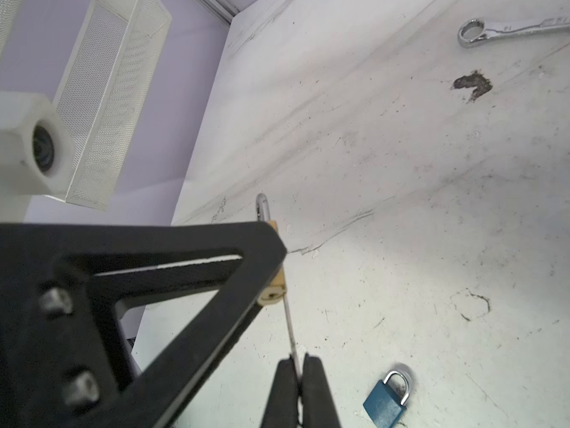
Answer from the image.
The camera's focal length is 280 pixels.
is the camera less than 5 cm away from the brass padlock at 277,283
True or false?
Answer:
false
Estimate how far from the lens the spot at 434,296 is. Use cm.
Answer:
21.5 cm
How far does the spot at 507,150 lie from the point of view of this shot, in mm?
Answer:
204 mm
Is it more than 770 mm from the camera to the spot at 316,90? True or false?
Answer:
false
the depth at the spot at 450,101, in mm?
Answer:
243 mm
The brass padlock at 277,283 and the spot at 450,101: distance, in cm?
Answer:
23.7 cm
